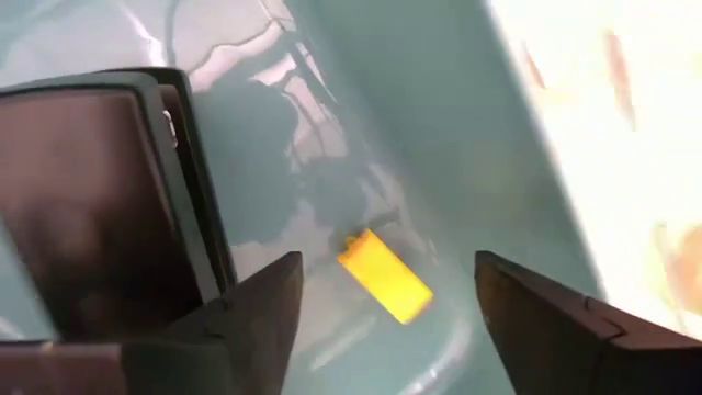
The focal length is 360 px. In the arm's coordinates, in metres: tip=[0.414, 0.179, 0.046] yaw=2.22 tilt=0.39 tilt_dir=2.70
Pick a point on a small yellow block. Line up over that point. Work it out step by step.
Small yellow block: pixel (384, 273)
Where the gripper would land: (343, 230)
Offset right in the picture ≈ 0.014 m
Offset up in the picture ≈ -0.017 m
Picture right, in the arm's axes = (cos(yaw), sin(yaw)) = (cos(2.22), sin(2.22)) = (-0.605, 0.797)
Picture up, in the arm's axes = (-sin(yaw), cos(yaw)) = (-0.797, -0.605)
Move = offset right × picture right + offset up × picture up = 0.014 × (-0.605, 0.797) + (-0.017) × (-0.797, -0.605) = (0.005, 0.021) m
Target = tip + move = (0.414, 0.179) + (0.005, 0.021) = (0.419, 0.200) m
Length of the move = √(0.005² + 0.021²) = 0.022 m
Already lined up (within 0.02 m)? 0.022 ≥ 0.02, so no
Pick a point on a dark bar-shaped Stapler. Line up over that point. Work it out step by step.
Dark bar-shaped Stapler: pixel (99, 198)
Where the gripper would land: (343, 230)
Offset right in the picture ≈ -0.069 m
Offset up in the picture ≈ 0.026 m
Picture right, in the arm's axes = (cos(yaw), sin(yaw)) = (cos(2.22), sin(2.22)) = (-0.605, 0.797)
Picture up, in the arm's axes = (-sin(yaw), cos(yaw)) = (-0.797, -0.605)
Move = offset right × picture right + offset up × picture up = -0.069 × (-0.605, 0.797) + 0.026 × (-0.797, -0.605) = (0.021, -0.071) m
Target = tip + move = (0.414, 0.179) + (0.021, -0.071) = (0.435, 0.108) m
Length of the move = √(0.021² + (-0.071)²) = 0.074 m
Already lined up (within 0.02 m)? 0.074 ≥ 0.02, so no
